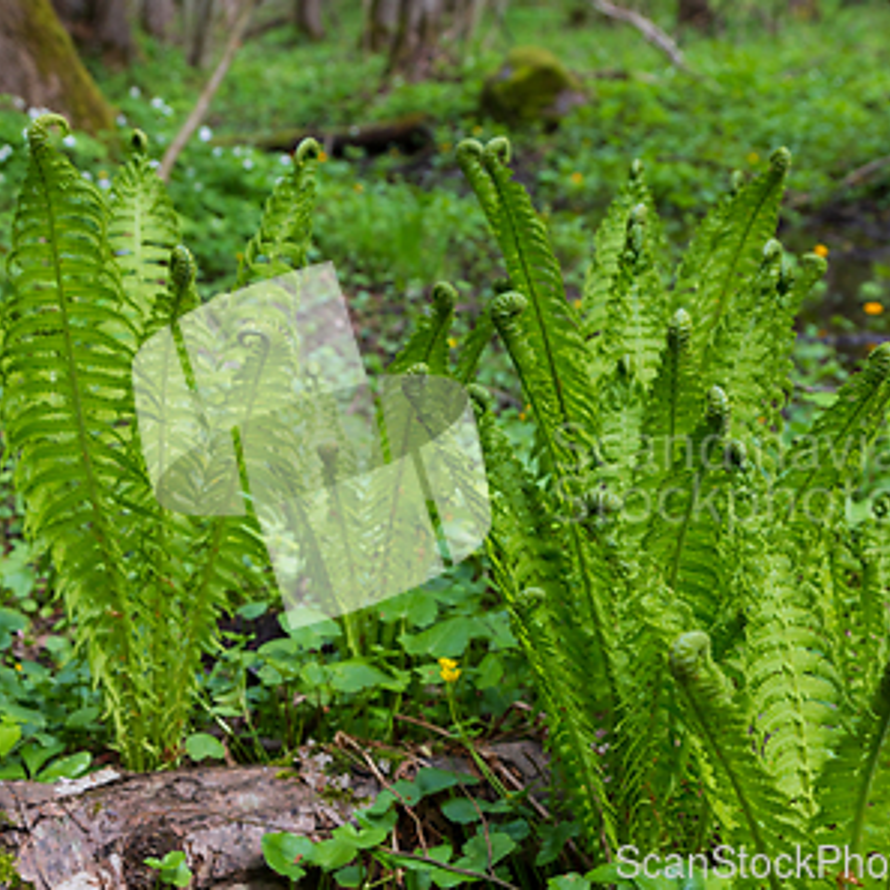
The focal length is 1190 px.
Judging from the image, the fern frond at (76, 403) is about 68.9 cm long.
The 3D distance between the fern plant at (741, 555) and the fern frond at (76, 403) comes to 70.7 cm.
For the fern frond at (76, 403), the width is 13.5 cm.
